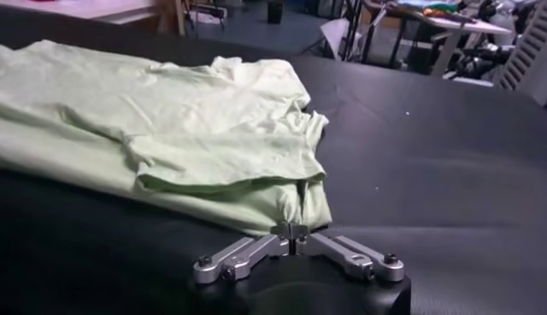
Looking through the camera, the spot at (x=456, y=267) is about 23 cm away.
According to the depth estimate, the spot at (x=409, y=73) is 63 cm from the camera.
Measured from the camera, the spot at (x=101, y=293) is 19 cm away.
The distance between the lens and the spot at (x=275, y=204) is 26 cm.
